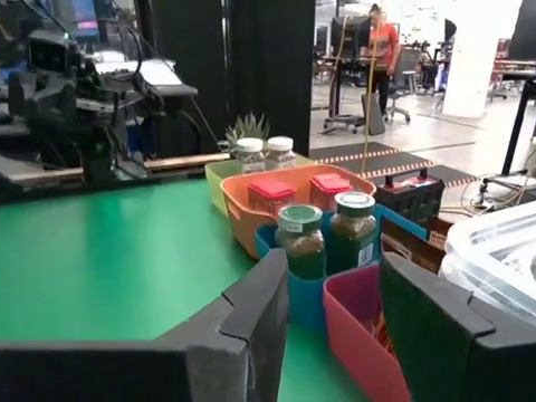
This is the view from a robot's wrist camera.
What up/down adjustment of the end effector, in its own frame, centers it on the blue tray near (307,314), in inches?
down 6.6
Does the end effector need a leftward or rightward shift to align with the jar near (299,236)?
left
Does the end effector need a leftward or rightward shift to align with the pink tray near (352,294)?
right
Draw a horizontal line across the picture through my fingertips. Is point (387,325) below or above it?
Below
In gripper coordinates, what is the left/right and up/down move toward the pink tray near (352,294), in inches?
right 1.5 and down 5.9
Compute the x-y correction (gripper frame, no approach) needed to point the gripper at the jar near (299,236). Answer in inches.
left 0.5 and down 3.9
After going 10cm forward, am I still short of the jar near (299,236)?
Yes
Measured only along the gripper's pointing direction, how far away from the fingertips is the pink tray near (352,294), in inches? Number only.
7.9
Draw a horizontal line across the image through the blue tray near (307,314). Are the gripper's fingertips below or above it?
Above
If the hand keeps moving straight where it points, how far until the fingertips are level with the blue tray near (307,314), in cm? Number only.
19.3
